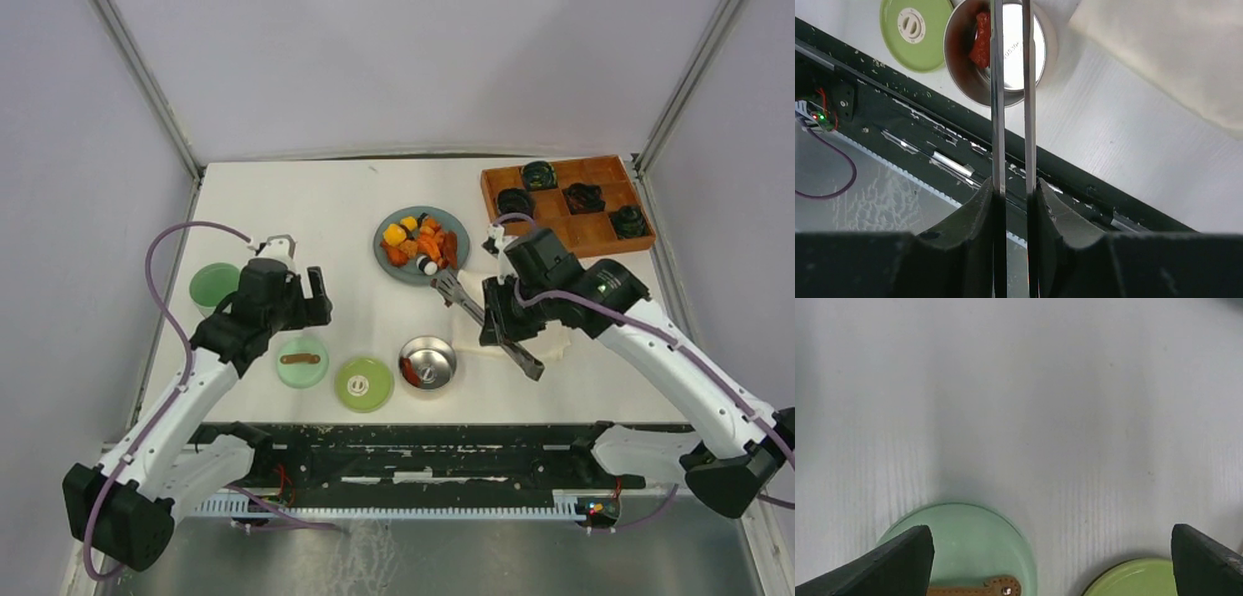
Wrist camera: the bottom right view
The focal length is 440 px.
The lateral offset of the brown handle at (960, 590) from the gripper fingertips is 5.3 centimeters to the left.
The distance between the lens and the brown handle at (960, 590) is 25.4 centimeters.
